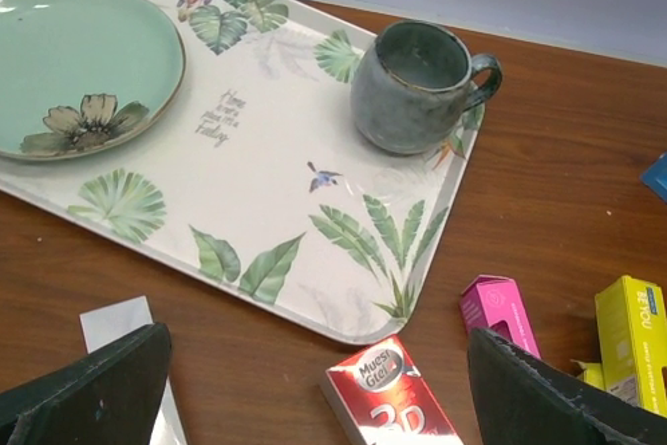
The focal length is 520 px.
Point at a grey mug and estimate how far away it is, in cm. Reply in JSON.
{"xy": [413, 90], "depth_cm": 39.1}
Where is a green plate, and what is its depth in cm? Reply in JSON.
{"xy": [62, 70], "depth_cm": 44.1}
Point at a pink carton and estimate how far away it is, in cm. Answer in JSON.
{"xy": [490, 304], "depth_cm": 38.4}
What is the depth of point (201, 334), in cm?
37.5
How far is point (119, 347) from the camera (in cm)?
12.0
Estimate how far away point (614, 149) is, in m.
0.528
